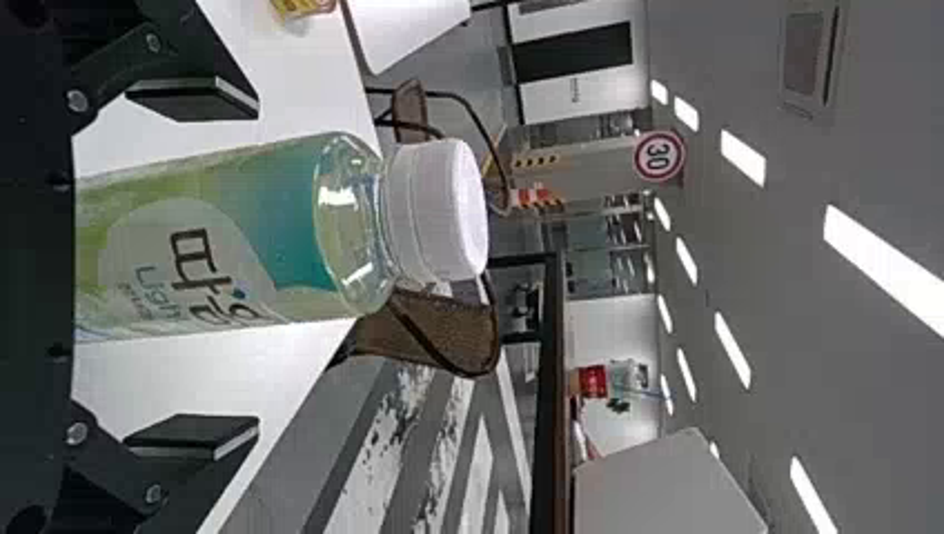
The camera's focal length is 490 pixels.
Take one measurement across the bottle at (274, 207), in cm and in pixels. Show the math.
Real span ≈ 5.0 cm
Endpoints: (268, 144), (286, 321)
Span in pixels = √((286 - 268)² + (321 - 144)²) = 178 px
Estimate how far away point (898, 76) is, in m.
2.445
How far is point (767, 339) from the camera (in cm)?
463.0
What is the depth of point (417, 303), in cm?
140.6
